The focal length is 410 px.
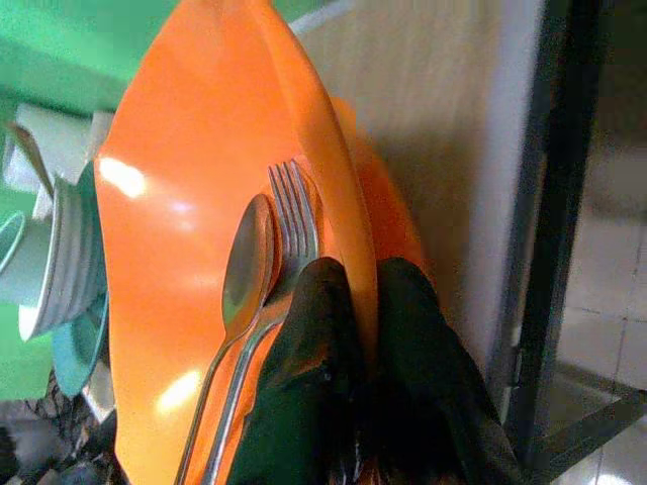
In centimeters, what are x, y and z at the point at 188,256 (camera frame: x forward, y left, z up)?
(21.5, 7.2, -1.0)

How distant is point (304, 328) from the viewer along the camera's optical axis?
0.216ft

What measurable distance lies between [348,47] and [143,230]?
0.470 ft

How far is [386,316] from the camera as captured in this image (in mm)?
70

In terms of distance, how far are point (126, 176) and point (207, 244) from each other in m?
0.056

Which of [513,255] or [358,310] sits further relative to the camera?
[513,255]

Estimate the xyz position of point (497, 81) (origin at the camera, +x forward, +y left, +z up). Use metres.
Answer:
(0.143, -0.061, 0.055)

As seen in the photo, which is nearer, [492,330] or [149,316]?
[492,330]

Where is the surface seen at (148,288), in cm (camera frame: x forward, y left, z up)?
(22.0, 9.5, -2.7)

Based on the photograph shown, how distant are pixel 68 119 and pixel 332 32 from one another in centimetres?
41.4

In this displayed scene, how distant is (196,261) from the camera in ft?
0.698

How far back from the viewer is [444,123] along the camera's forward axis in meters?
0.157

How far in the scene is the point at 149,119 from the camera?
190 millimetres

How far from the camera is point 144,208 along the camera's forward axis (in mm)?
217

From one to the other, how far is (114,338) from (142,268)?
4.0 centimetres

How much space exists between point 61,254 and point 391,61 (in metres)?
0.310

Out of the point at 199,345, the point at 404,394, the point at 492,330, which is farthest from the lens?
the point at 199,345

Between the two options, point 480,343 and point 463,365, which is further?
point 480,343

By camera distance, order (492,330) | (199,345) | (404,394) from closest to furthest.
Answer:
(404,394), (492,330), (199,345)

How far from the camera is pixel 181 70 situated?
0.538ft

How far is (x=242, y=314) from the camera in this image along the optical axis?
175mm

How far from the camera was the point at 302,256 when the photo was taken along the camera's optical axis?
0.155m

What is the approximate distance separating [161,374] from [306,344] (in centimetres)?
17.2
